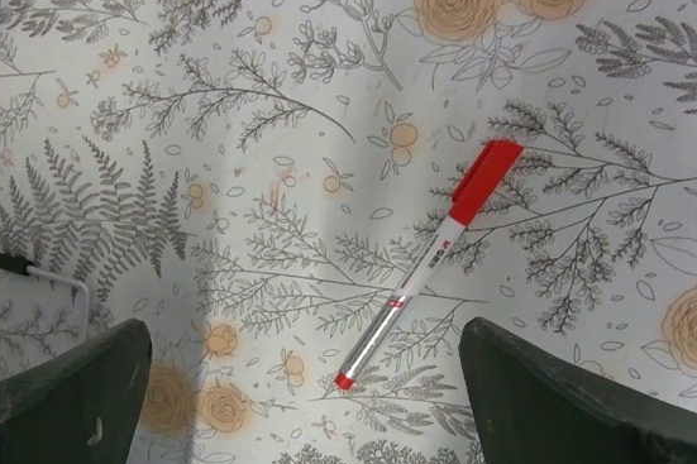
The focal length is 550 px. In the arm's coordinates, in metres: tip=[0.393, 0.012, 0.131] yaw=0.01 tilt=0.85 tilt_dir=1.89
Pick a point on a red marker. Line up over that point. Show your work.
Red marker: pixel (421, 267)
Where the gripper would land: (394, 282)
Offset right in the image ≈ 0.014 m
Offset up in the image ≈ 0.008 m
Image right, in the arm's axes = (cos(yaw), sin(yaw)) = (cos(0.01), sin(0.01)) = (1.000, 0.010)
Image up, in the arm's axes = (-sin(yaw), cos(yaw)) = (-0.010, 1.000)
Move = offset right × image right + offset up × image up = 0.014 × (1.000, 0.010) + 0.008 × (-0.010, 1.000) = (0.014, 0.008) m
New position = tip + move = (0.393, 0.012) + (0.014, 0.008) = (0.407, 0.020) m
Distance to move = √(0.014² + 0.008²) = 0.016 m
Lined up before moving (within 0.02 m)? 0.016 < 0.02, so yes
